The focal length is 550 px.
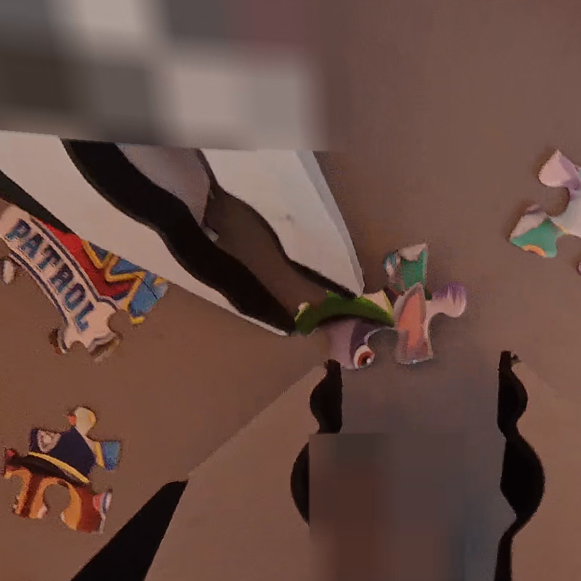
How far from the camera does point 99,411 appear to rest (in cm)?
21.7

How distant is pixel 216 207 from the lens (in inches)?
8.83

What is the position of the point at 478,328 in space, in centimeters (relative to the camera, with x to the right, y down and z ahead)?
(6.0, 1.2, 16.9)

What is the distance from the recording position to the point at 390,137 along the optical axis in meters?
0.20

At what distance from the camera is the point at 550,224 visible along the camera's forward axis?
17.0 centimetres

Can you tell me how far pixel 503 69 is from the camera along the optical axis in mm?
195

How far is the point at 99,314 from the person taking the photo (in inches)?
9.05

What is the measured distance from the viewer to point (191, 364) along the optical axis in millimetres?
207

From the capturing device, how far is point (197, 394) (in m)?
0.20

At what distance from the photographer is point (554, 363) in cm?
15.5
